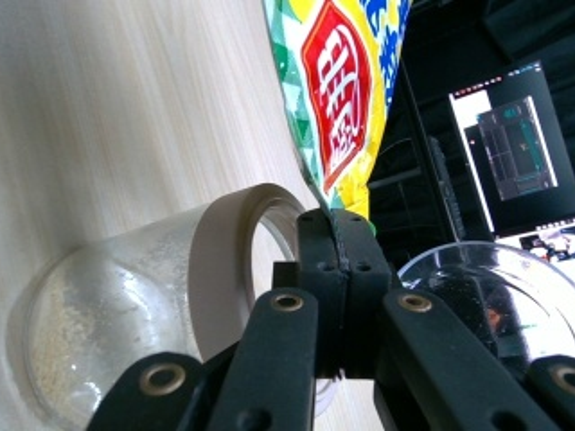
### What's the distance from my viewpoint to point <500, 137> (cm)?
168.5 cm

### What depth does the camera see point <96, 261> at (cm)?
17.1 cm

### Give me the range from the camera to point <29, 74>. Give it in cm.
17.3 cm

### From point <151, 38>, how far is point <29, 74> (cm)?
10.8 cm

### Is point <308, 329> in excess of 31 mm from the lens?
yes

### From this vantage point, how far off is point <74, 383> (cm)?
15.2 cm

